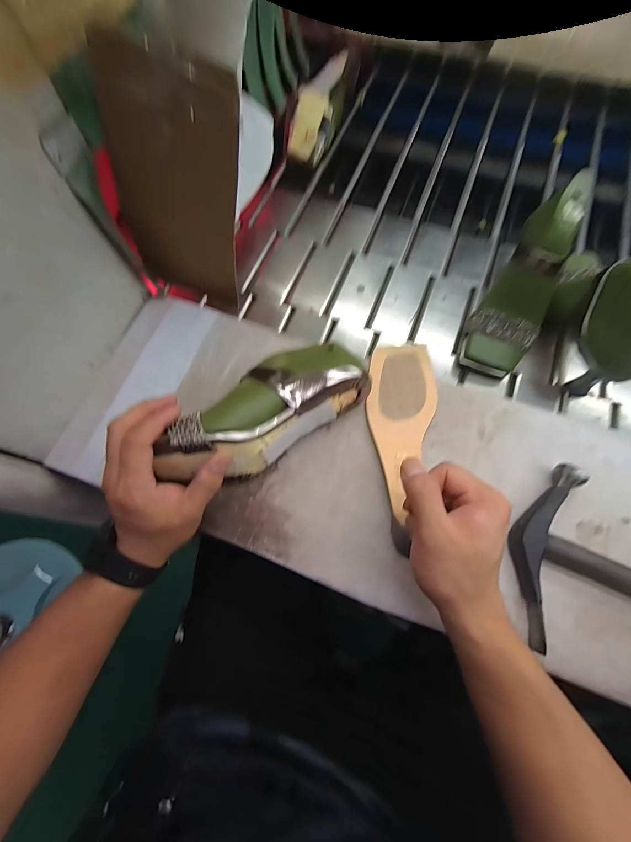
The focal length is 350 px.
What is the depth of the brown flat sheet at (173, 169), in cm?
36.0
